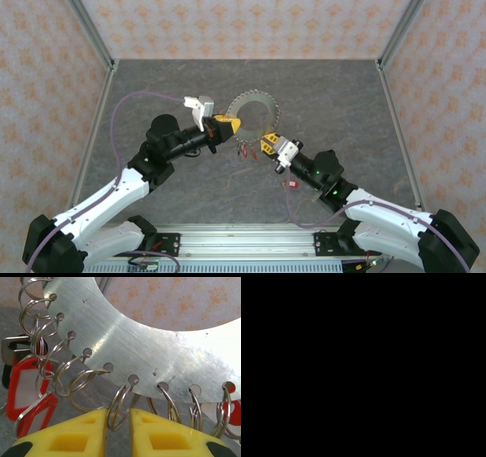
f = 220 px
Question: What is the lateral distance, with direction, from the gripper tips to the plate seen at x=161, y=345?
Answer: right: 0.6 inches

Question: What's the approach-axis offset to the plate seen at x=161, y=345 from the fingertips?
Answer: 0.2 inches

